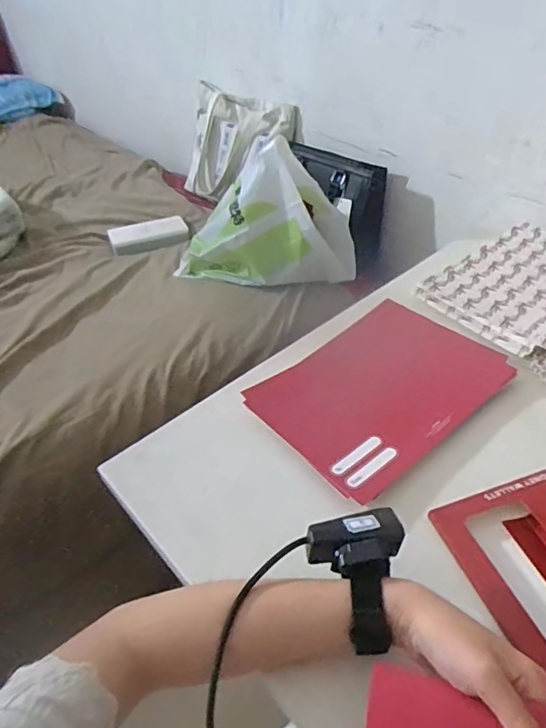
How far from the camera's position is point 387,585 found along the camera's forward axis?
341 millimetres

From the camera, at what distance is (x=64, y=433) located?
693mm

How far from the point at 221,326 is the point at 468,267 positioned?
1.304 ft

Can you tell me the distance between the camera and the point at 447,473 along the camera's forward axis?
491 millimetres

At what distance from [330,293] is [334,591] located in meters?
0.640

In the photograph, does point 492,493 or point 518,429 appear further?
point 518,429

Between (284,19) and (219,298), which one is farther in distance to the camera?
(284,19)

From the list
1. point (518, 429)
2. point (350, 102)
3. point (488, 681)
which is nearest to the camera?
point (488, 681)

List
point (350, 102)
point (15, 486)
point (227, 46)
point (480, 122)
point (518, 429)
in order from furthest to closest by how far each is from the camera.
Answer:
point (227, 46), point (350, 102), point (480, 122), point (15, 486), point (518, 429)

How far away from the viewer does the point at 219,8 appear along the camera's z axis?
121.6cm

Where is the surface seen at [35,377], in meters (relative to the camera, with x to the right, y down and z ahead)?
(-0.368, 0.020, 0.776)

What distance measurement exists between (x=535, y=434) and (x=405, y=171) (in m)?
0.640

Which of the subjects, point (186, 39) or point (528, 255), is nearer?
point (528, 255)

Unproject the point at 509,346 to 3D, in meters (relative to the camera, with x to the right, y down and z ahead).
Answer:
(0.285, -0.021, 0.604)

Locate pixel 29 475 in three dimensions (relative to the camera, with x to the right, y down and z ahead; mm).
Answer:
(-320, 146, 659)

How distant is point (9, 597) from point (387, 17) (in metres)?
1.059

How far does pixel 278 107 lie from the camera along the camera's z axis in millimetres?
1111

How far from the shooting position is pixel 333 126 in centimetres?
105.2

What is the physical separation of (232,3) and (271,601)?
1268 mm

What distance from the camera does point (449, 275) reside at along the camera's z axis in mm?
707

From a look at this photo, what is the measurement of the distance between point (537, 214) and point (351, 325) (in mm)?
426

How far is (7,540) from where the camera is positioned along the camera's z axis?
2.080 ft

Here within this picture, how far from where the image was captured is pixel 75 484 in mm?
679
